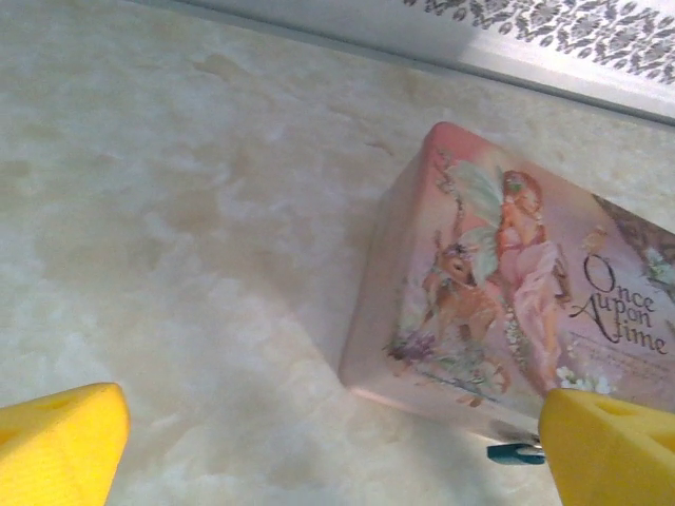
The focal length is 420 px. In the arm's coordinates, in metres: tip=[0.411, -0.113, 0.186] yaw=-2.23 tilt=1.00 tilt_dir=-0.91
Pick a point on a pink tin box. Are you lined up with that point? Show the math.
Pink tin box: pixel (512, 287)
Where the gripper would land, going straight down: (226, 451)
Gap right in the image ≈ 0.141 m
Gap up in the image ≈ 0.086 m
Image right, in the arm's axes = (cos(yaw), sin(yaw)) = (cos(-2.23), sin(-2.23)) = (-0.612, -0.790)
Image up, in the arm's axes = (-sin(yaw), cos(yaw)) = (0.790, -0.612)
Move = gap right * image right + gap up * image up = 0.141 * (-0.612, -0.790) + 0.086 * (0.790, -0.612) = (-0.018, -0.164) m
Goal = tip + move = (0.411, -0.113) + (-0.018, -0.164) = (0.393, -0.277) m
Length of the move = sqrt((-0.018)^2 + (-0.164)^2) = 0.165 m
Lined up (within 0.02 m)? 0.165 >= 0.02, so no
